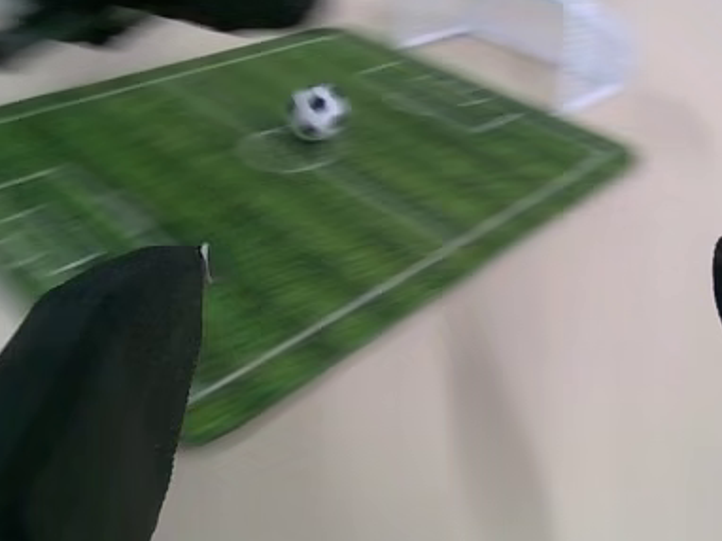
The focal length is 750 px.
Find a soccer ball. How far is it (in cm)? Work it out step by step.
Location: (318, 110)
Edges: (318, 86), (318, 140)
Apparent size = 140 - 86 = 54 px
Actual size ≈ 2.3 cm
Distance from the camera = focal length * actual size / apparent size = 750 * 2.3 / 54 = 31.9 cm
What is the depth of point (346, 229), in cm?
25.9
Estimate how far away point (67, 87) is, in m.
0.338
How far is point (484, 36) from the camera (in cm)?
43.6
